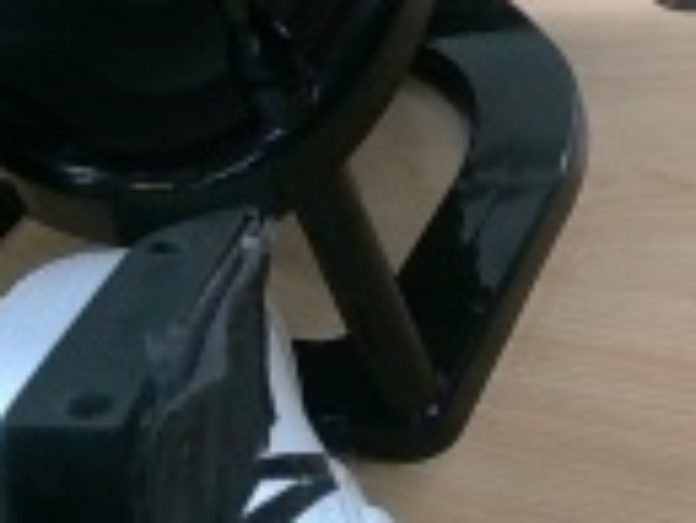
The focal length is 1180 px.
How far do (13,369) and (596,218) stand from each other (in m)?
0.20

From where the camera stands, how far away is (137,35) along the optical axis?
1.000 ft

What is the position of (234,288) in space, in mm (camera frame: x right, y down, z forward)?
(-9, 2, 103)

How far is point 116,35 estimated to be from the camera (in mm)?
308

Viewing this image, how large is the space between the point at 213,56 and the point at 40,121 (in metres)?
0.05

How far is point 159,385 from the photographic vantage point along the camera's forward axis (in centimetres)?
8.2

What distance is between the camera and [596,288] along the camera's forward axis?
34.3cm

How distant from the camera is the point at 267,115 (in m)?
0.26

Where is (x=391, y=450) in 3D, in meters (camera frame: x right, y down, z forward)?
(0.012, 0.050, 0.316)

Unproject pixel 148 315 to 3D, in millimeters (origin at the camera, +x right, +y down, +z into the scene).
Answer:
(-15, 4, 90)

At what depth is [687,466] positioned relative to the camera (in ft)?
0.93

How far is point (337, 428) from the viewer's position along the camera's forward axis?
0.32 meters

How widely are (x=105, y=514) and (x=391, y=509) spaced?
0.24 meters

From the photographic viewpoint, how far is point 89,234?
288mm

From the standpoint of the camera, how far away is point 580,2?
0.47m
